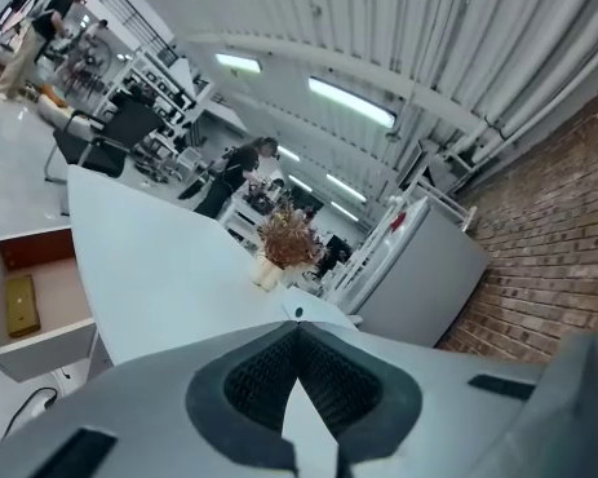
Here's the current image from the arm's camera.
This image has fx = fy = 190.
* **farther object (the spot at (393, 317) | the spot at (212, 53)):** The spot at (212, 53)
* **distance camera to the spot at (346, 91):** 75.9 inches
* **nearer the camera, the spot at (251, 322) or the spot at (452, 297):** The spot at (251, 322)
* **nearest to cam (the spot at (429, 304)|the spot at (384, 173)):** The spot at (429, 304)
